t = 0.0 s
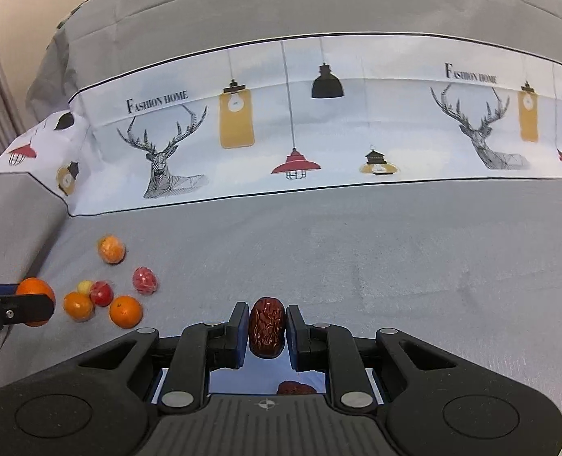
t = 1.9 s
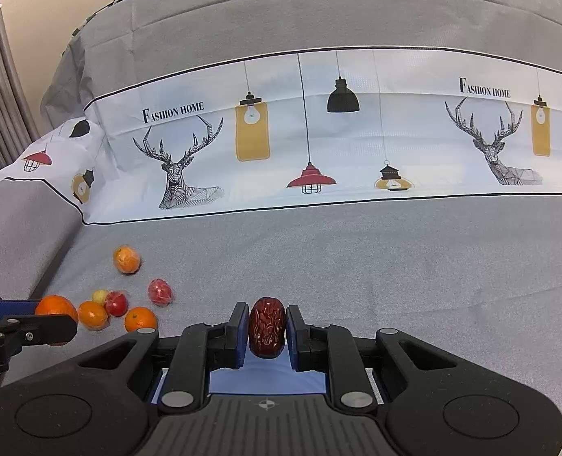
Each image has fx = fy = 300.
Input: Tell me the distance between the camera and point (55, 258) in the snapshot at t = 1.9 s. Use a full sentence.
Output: The camera depth at point (55, 258) in the snapshot at t = 1.9 s is 16.5 in.
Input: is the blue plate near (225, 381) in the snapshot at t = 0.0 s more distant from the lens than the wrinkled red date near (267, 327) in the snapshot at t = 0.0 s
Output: yep
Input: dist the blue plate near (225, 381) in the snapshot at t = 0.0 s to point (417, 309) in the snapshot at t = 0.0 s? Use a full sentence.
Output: From the blue plate near (225, 381) in the snapshot at t = 0.0 s to point (417, 309) in the snapshot at t = 0.0 s it is 7.6 in.
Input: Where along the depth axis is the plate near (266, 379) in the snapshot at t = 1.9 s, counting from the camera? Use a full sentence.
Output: Seen from the camera, the plate near (266, 379) in the snapshot at t = 1.9 s lies at a depth of 9.8 in.
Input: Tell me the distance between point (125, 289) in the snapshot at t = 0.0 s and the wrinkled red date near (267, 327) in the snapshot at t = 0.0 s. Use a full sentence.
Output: In the real scene, point (125, 289) in the snapshot at t = 0.0 s and the wrinkled red date near (267, 327) in the snapshot at t = 0.0 s are separated by 11.5 in, point to point.
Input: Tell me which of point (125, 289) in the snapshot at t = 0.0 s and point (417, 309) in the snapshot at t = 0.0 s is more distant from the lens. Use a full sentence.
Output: From the camera's viewpoint, the farther of point (125, 289) in the snapshot at t = 0.0 s and point (417, 309) in the snapshot at t = 0.0 s is point (125, 289) in the snapshot at t = 0.0 s.
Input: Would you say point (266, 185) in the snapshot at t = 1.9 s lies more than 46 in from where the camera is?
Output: nope
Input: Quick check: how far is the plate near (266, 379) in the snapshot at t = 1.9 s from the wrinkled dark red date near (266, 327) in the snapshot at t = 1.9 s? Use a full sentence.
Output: The distance separating the plate near (266, 379) in the snapshot at t = 1.9 s and the wrinkled dark red date near (266, 327) in the snapshot at t = 1.9 s is roughly 6.0 in.
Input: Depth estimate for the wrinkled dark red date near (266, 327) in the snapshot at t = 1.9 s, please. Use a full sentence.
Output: The camera depth at the wrinkled dark red date near (266, 327) in the snapshot at t = 1.9 s is 5.0 in.
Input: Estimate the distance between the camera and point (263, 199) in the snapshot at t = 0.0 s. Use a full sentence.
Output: Point (263, 199) in the snapshot at t = 0.0 s sits 17.7 in from the camera.
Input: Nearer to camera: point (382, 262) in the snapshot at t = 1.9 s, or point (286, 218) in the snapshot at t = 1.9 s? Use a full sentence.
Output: Out of point (382, 262) in the snapshot at t = 1.9 s and point (286, 218) in the snapshot at t = 1.9 s, closest to the camera is point (382, 262) in the snapshot at t = 1.9 s.
